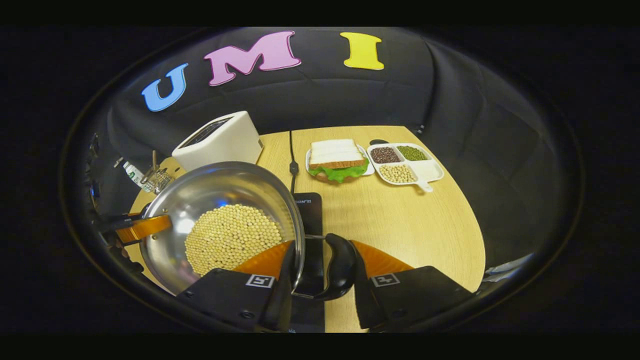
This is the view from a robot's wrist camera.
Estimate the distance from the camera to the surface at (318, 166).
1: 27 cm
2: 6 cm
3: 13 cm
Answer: 1: 27 cm
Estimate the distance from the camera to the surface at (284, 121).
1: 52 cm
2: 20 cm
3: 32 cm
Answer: 1: 52 cm
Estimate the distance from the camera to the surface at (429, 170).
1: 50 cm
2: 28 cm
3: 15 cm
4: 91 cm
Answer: 2: 28 cm
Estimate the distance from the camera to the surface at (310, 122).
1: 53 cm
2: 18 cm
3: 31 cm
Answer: 1: 53 cm
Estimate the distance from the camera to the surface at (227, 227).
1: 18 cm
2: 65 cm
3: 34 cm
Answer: 1: 18 cm
